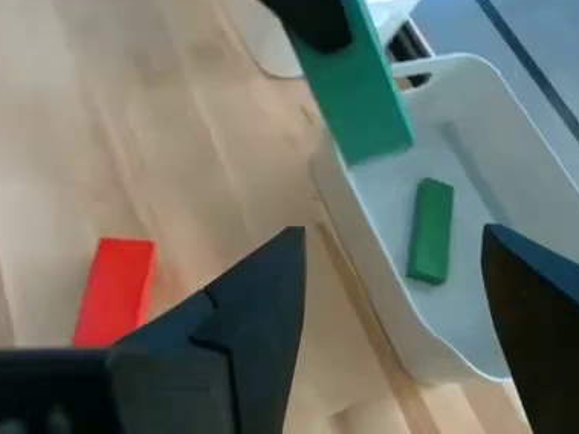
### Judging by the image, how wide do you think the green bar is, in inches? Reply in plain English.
roughly 1.2 inches

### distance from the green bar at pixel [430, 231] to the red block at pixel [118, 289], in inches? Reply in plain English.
About 7.9 inches.

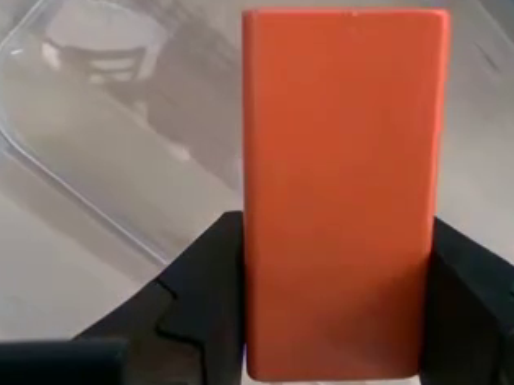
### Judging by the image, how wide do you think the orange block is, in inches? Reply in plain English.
roughly 1.1 inches

